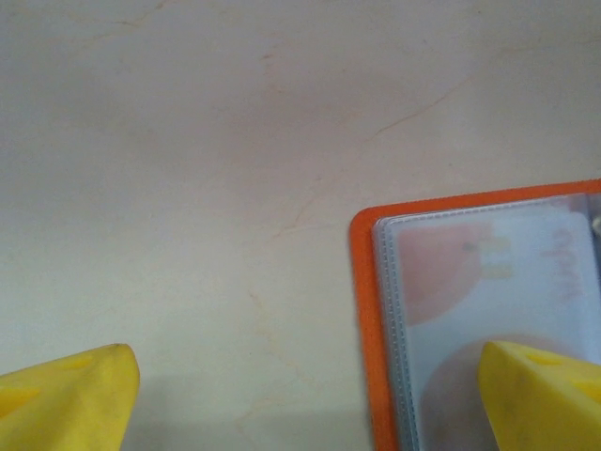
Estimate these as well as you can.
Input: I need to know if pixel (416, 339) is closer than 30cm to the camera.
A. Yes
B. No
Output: A
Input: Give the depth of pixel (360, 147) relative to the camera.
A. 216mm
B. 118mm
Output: B
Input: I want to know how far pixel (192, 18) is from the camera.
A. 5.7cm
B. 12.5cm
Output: B
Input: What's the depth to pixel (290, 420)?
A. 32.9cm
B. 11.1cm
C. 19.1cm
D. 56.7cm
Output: B
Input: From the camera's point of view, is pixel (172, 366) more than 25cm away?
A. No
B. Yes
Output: A
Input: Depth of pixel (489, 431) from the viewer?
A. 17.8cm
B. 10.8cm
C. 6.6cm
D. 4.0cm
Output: B
